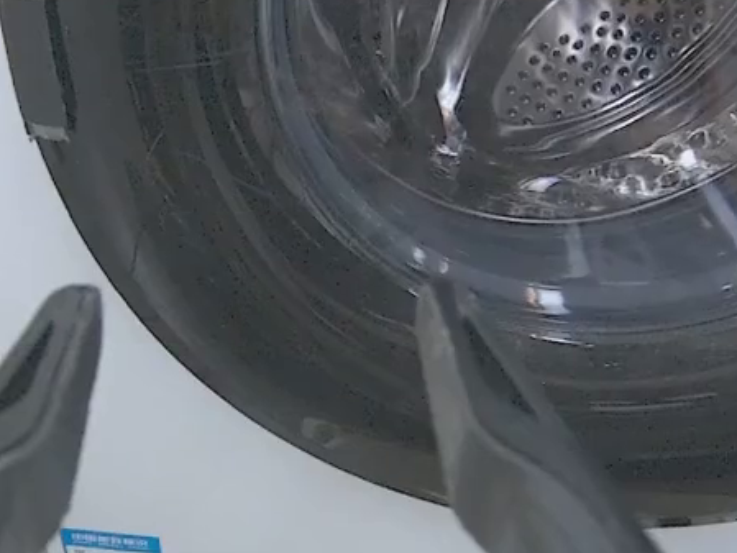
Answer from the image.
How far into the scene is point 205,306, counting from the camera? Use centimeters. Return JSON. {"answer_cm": 37.2}
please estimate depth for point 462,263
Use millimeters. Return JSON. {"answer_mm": 419}
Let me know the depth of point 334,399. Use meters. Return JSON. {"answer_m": 0.401}
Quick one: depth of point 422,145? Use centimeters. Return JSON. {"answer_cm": 40.1}
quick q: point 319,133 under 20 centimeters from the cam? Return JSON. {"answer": false}
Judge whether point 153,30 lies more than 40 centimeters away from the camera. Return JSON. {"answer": false}
